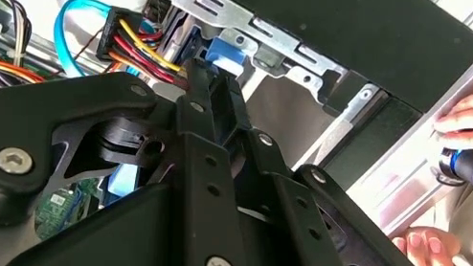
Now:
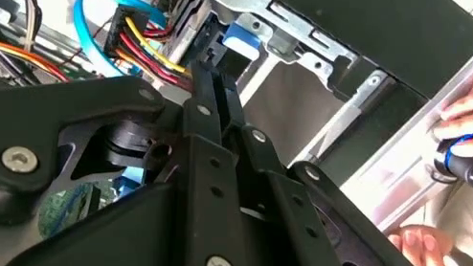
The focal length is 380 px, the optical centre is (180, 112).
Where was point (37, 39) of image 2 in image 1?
[29, 50]
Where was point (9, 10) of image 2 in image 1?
[0, 21]
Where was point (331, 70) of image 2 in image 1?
[321, 83]
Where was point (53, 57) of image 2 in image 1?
[46, 67]
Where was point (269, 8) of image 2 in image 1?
[252, 23]
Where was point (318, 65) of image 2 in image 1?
[307, 79]
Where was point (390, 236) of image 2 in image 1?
[394, 239]
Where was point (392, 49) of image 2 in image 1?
[382, 62]
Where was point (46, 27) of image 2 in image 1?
[39, 37]
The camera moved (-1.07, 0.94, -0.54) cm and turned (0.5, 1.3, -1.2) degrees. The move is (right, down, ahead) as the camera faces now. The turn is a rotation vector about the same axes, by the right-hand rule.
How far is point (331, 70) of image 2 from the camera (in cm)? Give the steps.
In image 1: (321, 83)
Lens distortion: small
Without the rotation = (321, 83) rotated by (-0.5, -1.3, 1.2) degrees = (312, 89)
Shift in x = 312 - 331 = -19 px
Pixels from centre = 312 - 180 = 132 px
Depth = (focal length * move right - pixels from centre * move ahead) / shift = (380 * (-1.07) - 132 * (-0.54)) / (-19) = (-406.6 - (-71.28)) / (-19) = -335.32 / (-19) = 17.6 cm
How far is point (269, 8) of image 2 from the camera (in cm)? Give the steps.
In image 1: (252, 23)
Lens distortion: small
Without the rotation = (252, 23) rotated by (-0.5, -1.3, 1.2) degrees = (245, 28)
Shift in x = 245 - 269 = -24 px
Pixels from centre = 245 - 180 = 65 px
Depth = (focal length * move right - pixels from centre * move ahead) / shift = (380 * (-1.07) - 65 * (-0.54)) / (-24) = (-406.6 - (-35.1)) / (-24) = -371.5 / (-24) = 15.5 cm
